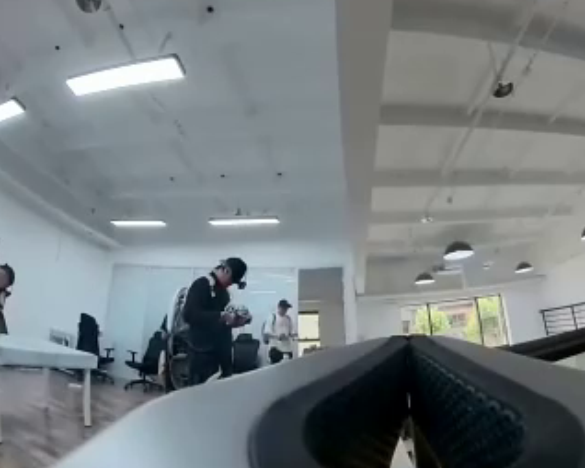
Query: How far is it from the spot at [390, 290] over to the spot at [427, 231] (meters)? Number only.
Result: 1.743
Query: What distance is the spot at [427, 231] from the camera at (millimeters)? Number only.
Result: 6149
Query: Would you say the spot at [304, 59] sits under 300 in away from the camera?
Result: yes
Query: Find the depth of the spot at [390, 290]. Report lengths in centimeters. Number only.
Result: 655.7
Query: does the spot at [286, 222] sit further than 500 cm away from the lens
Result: yes
